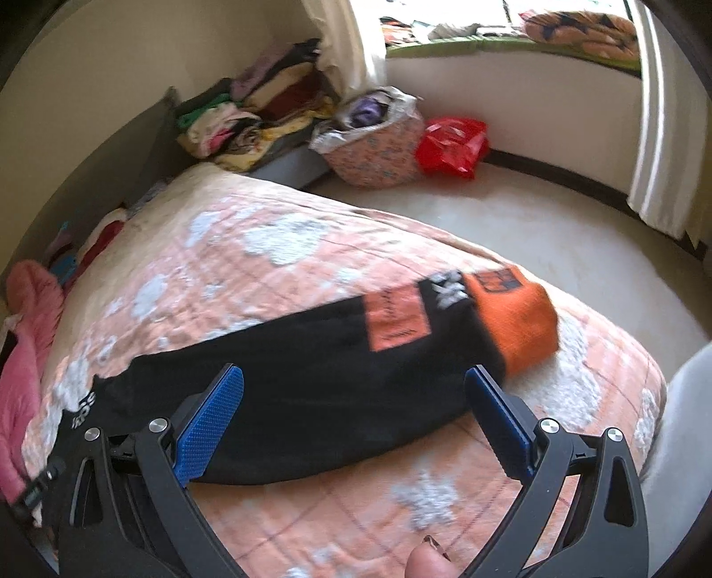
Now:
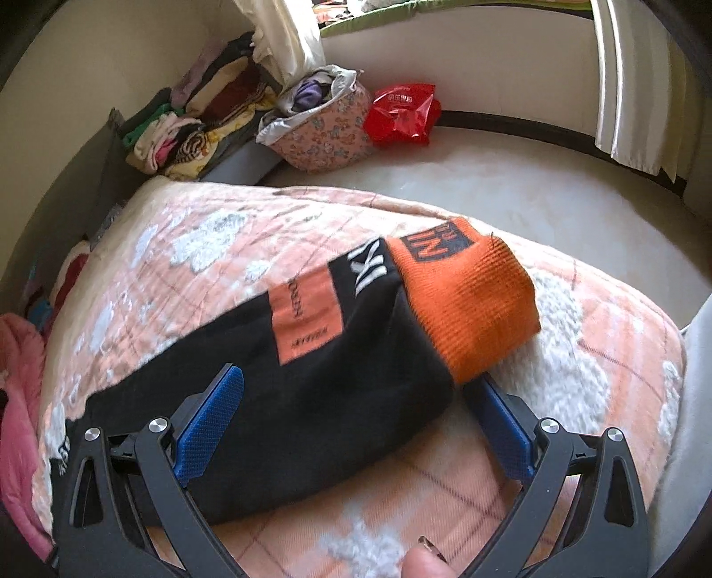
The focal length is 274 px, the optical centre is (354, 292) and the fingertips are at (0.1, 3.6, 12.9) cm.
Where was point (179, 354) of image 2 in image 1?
[265, 332]
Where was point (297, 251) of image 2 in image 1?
[386, 268]
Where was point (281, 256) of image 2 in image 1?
[372, 269]
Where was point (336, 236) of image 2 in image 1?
[418, 262]
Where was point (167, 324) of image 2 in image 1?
[243, 306]
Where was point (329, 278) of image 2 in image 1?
[417, 293]
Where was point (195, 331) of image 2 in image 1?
[282, 316]
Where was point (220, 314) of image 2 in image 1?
[312, 306]
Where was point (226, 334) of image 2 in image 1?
[319, 323]
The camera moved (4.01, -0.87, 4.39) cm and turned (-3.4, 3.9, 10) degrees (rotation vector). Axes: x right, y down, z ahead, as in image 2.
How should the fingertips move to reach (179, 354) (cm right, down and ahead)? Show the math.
In image 1: (265, 332)
Lens distortion: too large to triangulate
Depth ≈ 15.1 cm
Right of the camera ≈ -11.6 cm
Down from the camera ≈ 4.1 cm
Offset = (right, down, depth) − fingertips = (-11.6, 4.1, 15.1) − (0.1, 3.6, 12.9) = (-11.7, 0.5, 2.2) cm
Between the fingers? no
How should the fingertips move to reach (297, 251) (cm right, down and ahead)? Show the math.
In image 1: (386, 268)
Lens distortion: small
Without the rotation = (386, 268) rotated by (3.4, -3.9, -10) degrees = (361, 248)
Disparity in x = 361 − 297 = 64 px
Pixels from centre = 361 − 354 = 7 px
Depth = (focal length × move right − pixels from centre × move ahead) / disparity = (274 × 4.01 − 7 × 4.39) / 64 = (1098.74 − 30.73) / 64 = 1068.01 / 64 = 16.7 cm
Right of the camera = (x − centre x) × depth / focal length = (297 − 354) × 16.7 / 274 = -3.5 cm
Down from the camera = (y − centre y) × depth / focal length = (251 − 292) × 16.7 / 274 = -2.5 cm
Offset = (right, down, depth) − fingertips = (-3.5, -2.5, 16.7) − (0.1, 3.6, 12.9) = (-3.6, -6.1, 3.8) cm
Between the fingers? no
